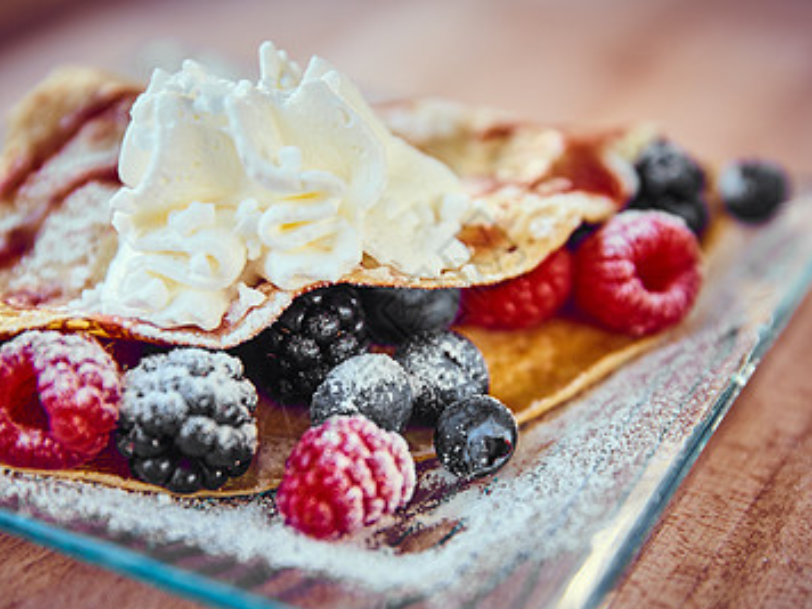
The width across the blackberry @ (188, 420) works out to 18 mm.
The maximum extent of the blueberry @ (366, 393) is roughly 14 mm.
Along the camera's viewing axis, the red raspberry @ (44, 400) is 188 mm out.
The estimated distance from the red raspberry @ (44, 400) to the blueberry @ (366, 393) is 45 mm.
